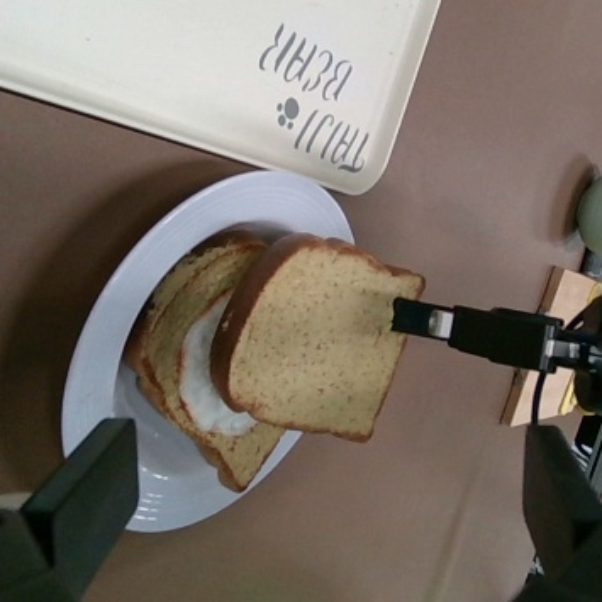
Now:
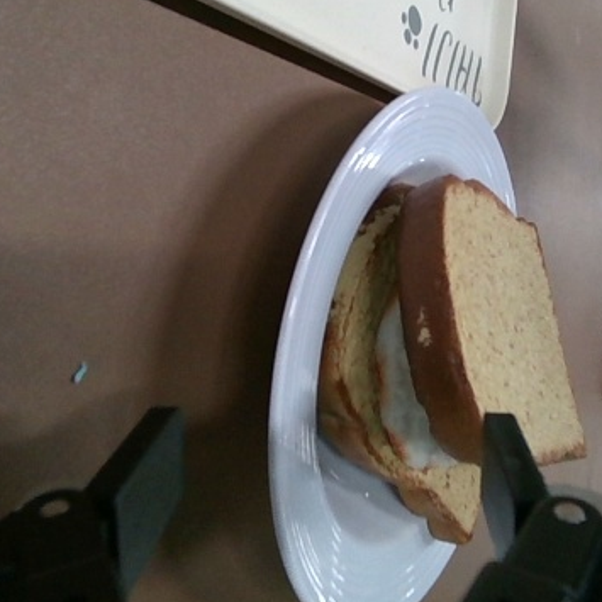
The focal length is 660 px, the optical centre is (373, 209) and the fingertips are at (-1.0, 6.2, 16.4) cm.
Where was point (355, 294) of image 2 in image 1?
[170, 303]
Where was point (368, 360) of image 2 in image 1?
[175, 349]
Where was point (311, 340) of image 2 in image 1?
[117, 327]
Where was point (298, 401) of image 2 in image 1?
[98, 364]
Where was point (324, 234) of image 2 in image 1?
[134, 265]
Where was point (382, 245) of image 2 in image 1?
[201, 273]
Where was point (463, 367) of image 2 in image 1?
[231, 359]
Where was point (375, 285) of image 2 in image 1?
[190, 300]
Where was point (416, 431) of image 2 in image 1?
[204, 404]
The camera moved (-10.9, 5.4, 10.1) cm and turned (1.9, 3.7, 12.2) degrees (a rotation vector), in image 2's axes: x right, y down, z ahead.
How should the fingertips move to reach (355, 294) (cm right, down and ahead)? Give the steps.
Match in image 1: (170, 303)
Lens distortion: small
Corrected for the turn = (170, 303) rotated by (-1.9, -3.7, -12.2) degrees = (149, 374)
Disparity in x = 149 - 355 = -206 px
Pixels from centre = 149 - 373 = -224 px
Depth = (focal length * move right - pixels from centre * move ahead) / disparity = (660 * (-10.9) - (-224) * 10.1) / (-206) = (-7194 - (-2262.4)) / (-206) = -4931.6 / (-206) = 23.9 cm
Right of the camera = (x - centre x) * depth / focal length = (355 - 373) * 23.9 / 660 = -0.7 cm
Down from the camera = (y - centre y) * depth / focal length = (294 - 209) * 23.9 / 660 = 3.1 cm
From the fingertips = (right, down, depth) - fingertips = (-0.7, 3.1, 23.9) - (-1.0, 6.2, 16.4) = (0.3, -3.1, 7.5) cm
Is that point where the fingertips would close? no
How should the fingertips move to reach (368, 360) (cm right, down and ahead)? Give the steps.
Match in image 1: (175, 349)
Lens distortion: small
Corrected for the turn = (175, 349) rotated by (-1.9, -3.7, -12.2) degrees = (164, 420)
Disparity in x = 164 - 368 = -204 px
Pixels from centre = 164 - 373 = -209 px
Depth = (focal length * move right - pixels from centre * move ahead) / disparity = (660 * (-10.9) - (-209) * 10.1) / (-204) = (-7194 - (-2110.9)) / (-204) = -5083.1 / (-204) = 24.9 cm
Right of the camera = (x - centre x) * depth / focal length = (368 - 373) * 24.9 / 660 = -0.2 cm
Down from the camera = (y - centre y) * depth / focal length = (360 - 209) * 24.9 / 660 = 5.7 cm
From the fingertips = (right, down, depth) - fingertips = (-0.2, 5.7, 24.9) - (-1.0, 6.2, 16.4) = (0.8, -0.5, 8.5) cm
Is that point where the fingertips would close? no
